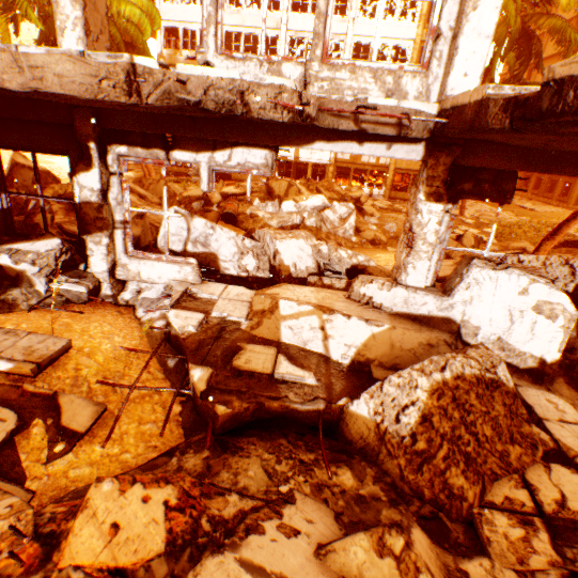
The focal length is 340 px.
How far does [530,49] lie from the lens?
1480 cm

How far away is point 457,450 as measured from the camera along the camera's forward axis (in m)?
2.95

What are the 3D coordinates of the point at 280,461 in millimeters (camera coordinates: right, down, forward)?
(-80, 1561, 3163)

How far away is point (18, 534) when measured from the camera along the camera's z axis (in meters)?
1.70

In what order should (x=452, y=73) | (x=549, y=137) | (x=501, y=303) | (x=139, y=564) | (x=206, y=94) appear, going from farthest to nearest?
(x=501, y=303)
(x=452, y=73)
(x=206, y=94)
(x=549, y=137)
(x=139, y=564)

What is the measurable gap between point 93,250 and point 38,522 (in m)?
4.05

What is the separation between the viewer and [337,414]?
11.9 feet

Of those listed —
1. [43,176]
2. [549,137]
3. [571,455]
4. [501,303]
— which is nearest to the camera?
[549,137]

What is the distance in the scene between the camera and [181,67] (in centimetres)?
291

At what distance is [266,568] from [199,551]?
57 centimetres

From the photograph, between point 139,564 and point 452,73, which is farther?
point 452,73

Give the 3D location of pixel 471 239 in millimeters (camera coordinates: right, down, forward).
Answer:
(6107, -1662, 11481)

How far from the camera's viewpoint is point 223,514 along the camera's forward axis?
8.22 feet

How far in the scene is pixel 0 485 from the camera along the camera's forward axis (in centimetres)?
285

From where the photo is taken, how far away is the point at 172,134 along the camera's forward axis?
4.72m

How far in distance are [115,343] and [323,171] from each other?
1806 inches

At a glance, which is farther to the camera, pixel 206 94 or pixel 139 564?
pixel 206 94

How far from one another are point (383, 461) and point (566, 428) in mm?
2050

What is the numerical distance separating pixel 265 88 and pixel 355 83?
71.1 inches

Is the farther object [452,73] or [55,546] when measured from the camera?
[452,73]

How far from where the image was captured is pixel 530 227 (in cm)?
2006

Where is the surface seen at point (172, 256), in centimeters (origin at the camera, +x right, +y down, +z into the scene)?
(-197, -55, 573)

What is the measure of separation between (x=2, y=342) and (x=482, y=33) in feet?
22.2
